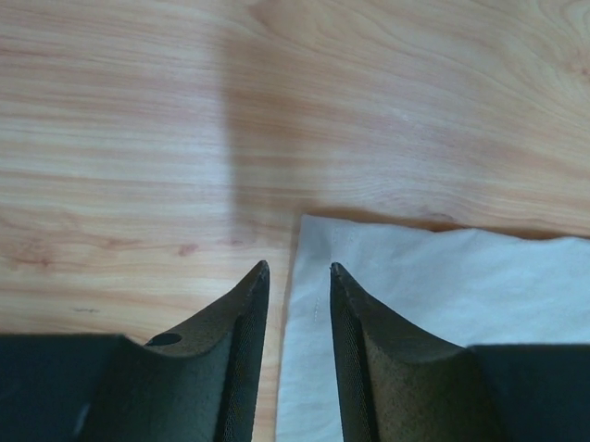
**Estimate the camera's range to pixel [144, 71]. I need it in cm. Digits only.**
12.4

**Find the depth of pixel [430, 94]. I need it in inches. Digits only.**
5.2

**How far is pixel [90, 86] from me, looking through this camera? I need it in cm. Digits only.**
12.6

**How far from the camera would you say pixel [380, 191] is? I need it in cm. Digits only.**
15.0

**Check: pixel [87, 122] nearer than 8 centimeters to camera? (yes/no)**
No.

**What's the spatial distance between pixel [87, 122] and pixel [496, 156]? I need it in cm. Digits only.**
15.8

